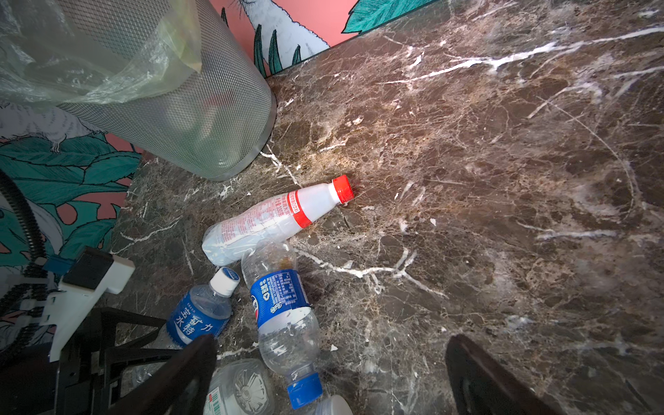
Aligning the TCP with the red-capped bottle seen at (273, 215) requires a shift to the left.
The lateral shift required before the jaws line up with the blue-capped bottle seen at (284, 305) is 4.2 cm to the left.
